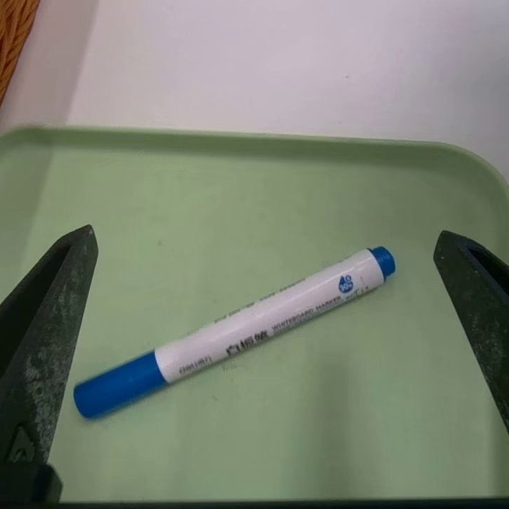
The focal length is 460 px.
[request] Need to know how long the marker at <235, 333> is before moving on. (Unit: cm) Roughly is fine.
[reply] 14
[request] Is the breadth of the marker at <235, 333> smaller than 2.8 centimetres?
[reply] Yes.
